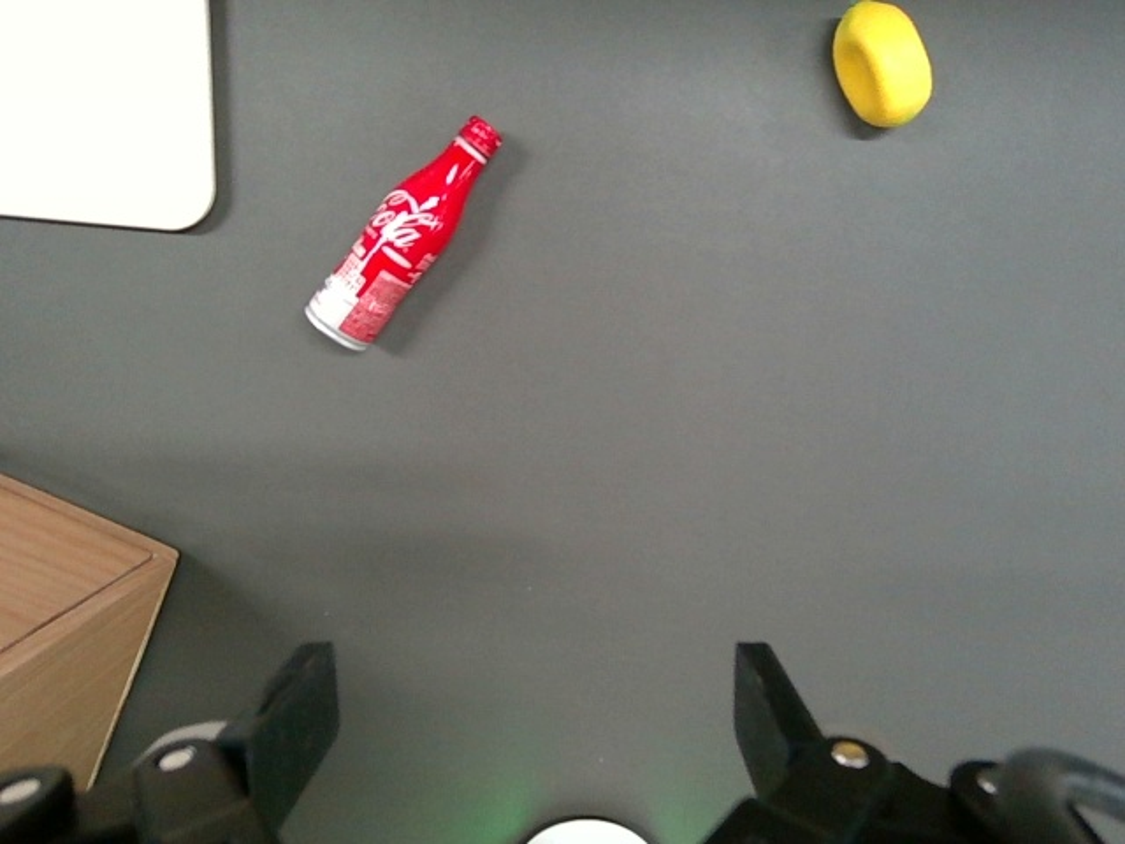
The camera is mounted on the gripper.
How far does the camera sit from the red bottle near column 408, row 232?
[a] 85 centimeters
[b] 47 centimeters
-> b
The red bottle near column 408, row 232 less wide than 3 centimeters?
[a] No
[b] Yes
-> a
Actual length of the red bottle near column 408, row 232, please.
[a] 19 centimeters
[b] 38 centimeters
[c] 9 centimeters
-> a
